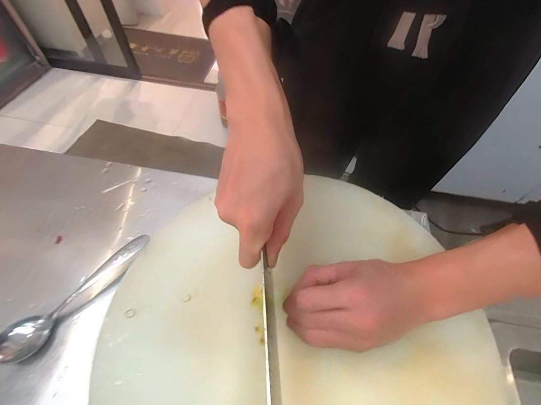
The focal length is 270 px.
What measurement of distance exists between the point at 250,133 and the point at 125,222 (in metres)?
0.265

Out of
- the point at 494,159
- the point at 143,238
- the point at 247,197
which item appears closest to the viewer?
the point at 247,197

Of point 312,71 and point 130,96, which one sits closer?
point 312,71

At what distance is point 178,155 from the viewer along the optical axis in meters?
1.578

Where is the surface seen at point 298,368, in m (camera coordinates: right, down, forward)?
(0.030, 0.170, 0.281)

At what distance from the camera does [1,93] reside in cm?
182.2

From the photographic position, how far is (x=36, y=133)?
5.512 ft

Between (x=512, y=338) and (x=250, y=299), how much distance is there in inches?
12.69

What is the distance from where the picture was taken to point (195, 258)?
0.346 m

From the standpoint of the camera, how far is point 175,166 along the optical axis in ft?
5.031

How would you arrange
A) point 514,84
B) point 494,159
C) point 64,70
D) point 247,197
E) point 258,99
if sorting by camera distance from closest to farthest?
1. point 247,197
2. point 258,99
3. point 514,84
4. point 494,159
5. point 64,70

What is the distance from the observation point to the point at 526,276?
0.730 ft

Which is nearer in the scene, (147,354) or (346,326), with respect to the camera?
(346,326)

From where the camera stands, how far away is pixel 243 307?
31.5cm

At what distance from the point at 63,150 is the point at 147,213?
160.4 cm

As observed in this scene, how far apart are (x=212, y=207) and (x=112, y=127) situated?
1636 mm

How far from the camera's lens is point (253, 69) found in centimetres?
24.9

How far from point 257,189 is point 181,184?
253 millimetres

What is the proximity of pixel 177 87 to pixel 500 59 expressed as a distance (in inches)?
76.77

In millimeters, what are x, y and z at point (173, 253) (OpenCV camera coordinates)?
(-123, 65, 353)

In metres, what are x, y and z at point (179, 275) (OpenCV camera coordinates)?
(-0.109, 0.088, 0.335)

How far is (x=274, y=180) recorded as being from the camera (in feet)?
0.739

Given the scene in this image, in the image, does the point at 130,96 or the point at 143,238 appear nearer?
the point at 143,238
